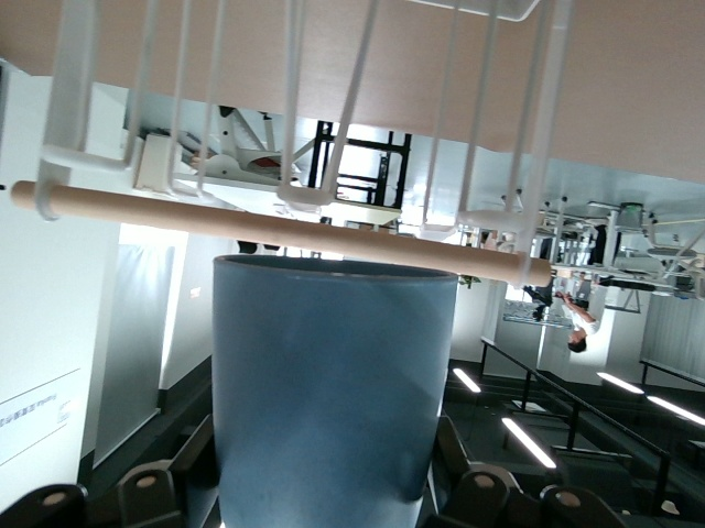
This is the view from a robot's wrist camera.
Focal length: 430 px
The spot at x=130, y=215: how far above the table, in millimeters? Approximately 168 millimeters.
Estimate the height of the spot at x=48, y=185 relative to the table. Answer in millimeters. Approximately 160 millimeters.
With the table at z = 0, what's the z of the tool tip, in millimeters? Approximately 239 millimeters.
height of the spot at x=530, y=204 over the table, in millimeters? Approximately 137 millimeters.
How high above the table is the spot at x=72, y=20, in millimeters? Approximately 88 millimeters.
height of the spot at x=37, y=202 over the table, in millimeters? Approximately 167 millimeters.
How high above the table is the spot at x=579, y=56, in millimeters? Approximately 0 millimeters.
